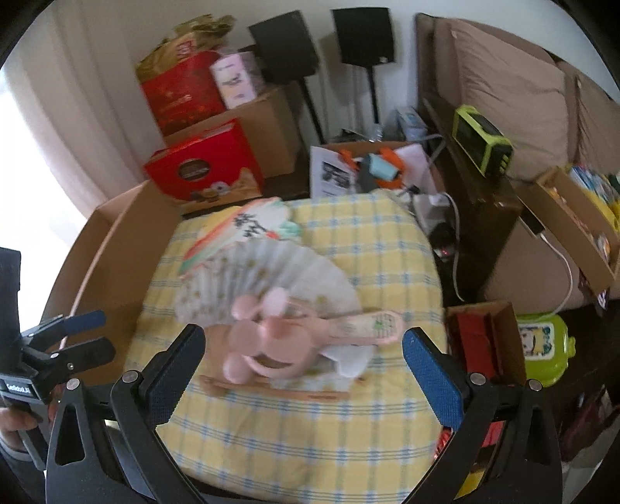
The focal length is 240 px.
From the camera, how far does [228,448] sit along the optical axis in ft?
0.581

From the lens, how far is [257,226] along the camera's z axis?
1.129ft

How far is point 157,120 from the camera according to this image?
0.548 meters

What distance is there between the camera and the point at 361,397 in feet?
0.622

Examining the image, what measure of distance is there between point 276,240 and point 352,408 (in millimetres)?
221

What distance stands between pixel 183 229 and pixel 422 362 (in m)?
0.428

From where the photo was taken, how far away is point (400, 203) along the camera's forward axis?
1.089 ft

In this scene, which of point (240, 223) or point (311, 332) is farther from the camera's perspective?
point (240, 223)

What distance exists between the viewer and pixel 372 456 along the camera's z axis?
5.96 inches

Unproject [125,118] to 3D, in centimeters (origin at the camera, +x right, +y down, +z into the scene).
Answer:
(-51.2, -39.5, 44.8)

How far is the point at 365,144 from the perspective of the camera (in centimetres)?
65.0

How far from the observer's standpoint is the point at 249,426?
0.626ft

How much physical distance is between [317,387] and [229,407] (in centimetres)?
9.8

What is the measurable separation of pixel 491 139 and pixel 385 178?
32.5cm

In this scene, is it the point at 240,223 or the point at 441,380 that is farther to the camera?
the point at 240,223

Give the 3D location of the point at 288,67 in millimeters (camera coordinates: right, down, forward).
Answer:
(-46, -553, 533)

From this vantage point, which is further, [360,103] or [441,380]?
[360,103]

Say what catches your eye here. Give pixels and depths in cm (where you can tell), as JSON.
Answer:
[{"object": "cardboard box", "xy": [116, 248], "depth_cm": 27.7}, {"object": "opened paper folding fan", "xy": [271, 279], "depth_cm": 27.5}, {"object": "yellow checked cloth", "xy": [310, 427], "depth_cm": 18.2}, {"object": "open red box", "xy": [481, 337], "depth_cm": 37.1}, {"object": "green toy", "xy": [543, 349]}]
